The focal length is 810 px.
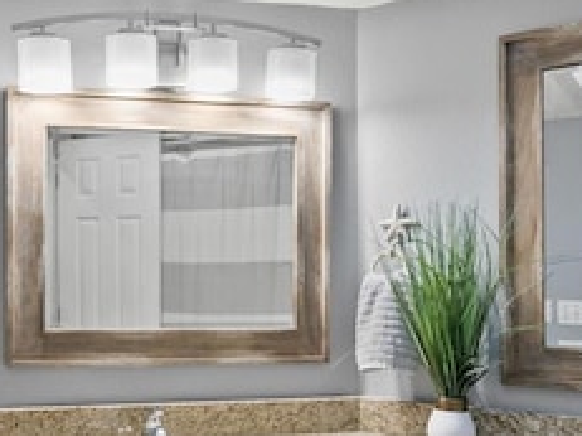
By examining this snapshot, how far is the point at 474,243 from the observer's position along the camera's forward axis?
227 centimetres

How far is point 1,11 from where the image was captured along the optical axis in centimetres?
212

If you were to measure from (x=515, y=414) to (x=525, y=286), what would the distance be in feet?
1.09

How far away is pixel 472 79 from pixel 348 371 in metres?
0.88

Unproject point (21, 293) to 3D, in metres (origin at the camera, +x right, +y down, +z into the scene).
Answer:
(-0.71, 0.20, 2.06)

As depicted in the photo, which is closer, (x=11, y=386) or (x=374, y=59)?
(x=11, y=386)

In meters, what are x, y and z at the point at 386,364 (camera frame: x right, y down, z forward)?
(0.24, 0.39, 2.16)

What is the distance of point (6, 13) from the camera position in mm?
2119

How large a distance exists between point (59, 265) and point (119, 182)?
0.92 ft

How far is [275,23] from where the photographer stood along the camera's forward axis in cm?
239

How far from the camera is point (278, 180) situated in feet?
7.68

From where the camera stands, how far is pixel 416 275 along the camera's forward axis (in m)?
2.16

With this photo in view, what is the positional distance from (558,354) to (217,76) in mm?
1132

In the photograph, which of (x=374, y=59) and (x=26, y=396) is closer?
(x=26, y=396)

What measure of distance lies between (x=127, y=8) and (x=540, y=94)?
111 centimetres

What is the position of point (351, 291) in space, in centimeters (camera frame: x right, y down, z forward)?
(17, 22, 239)

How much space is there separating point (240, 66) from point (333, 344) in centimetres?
84

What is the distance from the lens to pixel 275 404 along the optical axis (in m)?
2.25

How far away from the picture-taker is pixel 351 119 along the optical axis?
246 cm

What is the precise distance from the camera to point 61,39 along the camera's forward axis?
2.09 meters
